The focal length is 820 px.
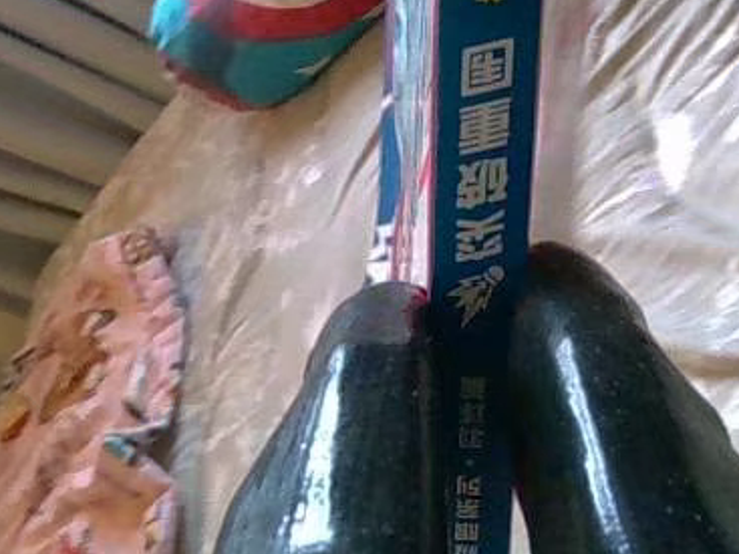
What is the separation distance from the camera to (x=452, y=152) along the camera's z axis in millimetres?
81

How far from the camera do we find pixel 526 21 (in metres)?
0.076

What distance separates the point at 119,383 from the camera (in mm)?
1037

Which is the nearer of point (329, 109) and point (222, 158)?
point (329, 109)

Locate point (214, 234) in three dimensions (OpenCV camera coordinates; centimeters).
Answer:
(-19.7, -5.5, 105.8)

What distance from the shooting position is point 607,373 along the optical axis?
0.230ft

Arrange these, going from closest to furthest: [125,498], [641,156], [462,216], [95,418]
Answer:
[462,216] < [641,156] < [125,498] < [95,418]

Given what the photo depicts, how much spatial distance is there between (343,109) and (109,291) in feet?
1.603

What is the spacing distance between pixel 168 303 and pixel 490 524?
968 millimetres

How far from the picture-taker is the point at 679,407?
0.217ft

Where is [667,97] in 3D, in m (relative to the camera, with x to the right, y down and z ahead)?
(0.203, -0.122, 0.525)

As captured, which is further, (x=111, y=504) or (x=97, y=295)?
(x=97, y=295)

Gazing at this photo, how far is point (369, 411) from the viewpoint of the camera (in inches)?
2.59

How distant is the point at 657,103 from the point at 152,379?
66.8 cm

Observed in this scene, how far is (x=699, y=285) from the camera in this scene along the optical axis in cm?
43.4

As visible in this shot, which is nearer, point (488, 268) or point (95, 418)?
point (488, 268)

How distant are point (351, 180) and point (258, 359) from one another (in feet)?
0.673

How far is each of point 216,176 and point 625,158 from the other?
71.8 centimetres

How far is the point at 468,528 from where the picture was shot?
10.2cm

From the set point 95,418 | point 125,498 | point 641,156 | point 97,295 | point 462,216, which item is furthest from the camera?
point 97,295

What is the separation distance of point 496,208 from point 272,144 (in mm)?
966

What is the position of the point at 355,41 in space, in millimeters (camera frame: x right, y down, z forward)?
(-16, -275, 935)

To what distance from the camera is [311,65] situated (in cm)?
95.7
